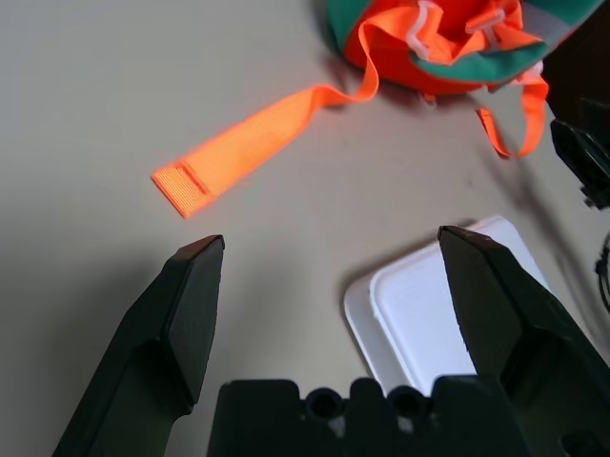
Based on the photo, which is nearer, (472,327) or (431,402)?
(431,402)

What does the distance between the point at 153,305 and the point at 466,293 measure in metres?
0.081

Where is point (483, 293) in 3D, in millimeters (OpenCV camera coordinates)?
(45, 16, 95)

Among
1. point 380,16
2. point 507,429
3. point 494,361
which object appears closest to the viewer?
point 507,429

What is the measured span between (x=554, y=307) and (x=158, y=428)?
8.8 centimetres

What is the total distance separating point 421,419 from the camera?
0.060 m

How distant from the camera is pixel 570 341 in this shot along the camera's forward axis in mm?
71

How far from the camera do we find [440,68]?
28.5cm

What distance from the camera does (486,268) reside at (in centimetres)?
9.4

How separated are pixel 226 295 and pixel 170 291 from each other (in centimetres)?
8.7

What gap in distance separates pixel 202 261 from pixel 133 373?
3.7 centimetres

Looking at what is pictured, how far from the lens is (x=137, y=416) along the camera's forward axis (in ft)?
0.240

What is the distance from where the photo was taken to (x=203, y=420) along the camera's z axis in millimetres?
147

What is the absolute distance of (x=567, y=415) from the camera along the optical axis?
0.070 m

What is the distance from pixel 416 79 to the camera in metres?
0.319

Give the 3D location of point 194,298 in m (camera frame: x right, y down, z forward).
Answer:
(-0.028, 0.017, 0.096)

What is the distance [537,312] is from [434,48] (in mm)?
258

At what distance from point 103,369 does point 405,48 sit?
283 mm

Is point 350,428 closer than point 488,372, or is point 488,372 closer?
point 350,428

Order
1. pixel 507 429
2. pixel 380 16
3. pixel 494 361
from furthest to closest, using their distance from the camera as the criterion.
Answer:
1. pixel 380 16
2. pixel 494 361
3. pixel 507 429

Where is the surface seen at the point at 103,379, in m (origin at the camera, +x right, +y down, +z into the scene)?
(-0.037, 0.027, 0.069)

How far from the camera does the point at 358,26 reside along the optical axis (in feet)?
0.920

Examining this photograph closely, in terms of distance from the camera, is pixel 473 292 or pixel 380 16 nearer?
pixel 473 292
